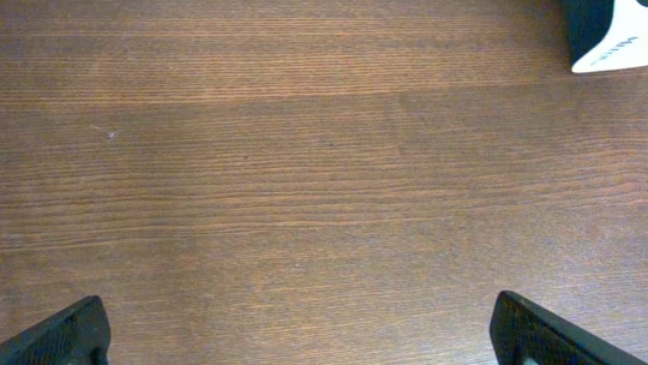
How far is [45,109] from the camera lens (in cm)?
28.5

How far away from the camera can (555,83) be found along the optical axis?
334 mm

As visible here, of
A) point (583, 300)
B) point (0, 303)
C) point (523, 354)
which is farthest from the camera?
point (583, 300)

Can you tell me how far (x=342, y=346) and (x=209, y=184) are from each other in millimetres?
158

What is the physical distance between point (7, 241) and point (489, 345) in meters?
0.37

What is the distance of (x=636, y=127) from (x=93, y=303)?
41.0 cm

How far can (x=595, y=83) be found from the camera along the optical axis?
0.34m

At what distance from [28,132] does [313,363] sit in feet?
0.91

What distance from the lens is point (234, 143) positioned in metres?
0.30

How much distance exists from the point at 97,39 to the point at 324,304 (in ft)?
0.89

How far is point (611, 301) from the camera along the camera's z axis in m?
0.32

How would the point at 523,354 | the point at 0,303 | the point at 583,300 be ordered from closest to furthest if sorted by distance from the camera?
the point at 523,354, the point at 0,303, the point at 583,300

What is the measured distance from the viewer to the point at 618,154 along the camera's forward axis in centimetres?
33.4

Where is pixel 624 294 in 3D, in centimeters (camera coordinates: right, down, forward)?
(24.0, 9.0, 32.3)

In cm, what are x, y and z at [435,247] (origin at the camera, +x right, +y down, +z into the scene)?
(8.6, 5.1, 30.9)

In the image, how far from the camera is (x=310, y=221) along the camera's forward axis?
0.30 m

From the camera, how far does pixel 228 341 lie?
0.28m

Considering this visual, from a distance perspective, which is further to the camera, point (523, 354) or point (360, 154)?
point (360, 154)

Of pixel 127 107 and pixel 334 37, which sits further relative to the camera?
pixel 334 37

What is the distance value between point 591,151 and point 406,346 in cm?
22.0

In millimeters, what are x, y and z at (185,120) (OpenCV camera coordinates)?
(-108, -48, 296)

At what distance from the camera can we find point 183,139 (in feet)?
0.97

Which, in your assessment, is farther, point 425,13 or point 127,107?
point 425,13
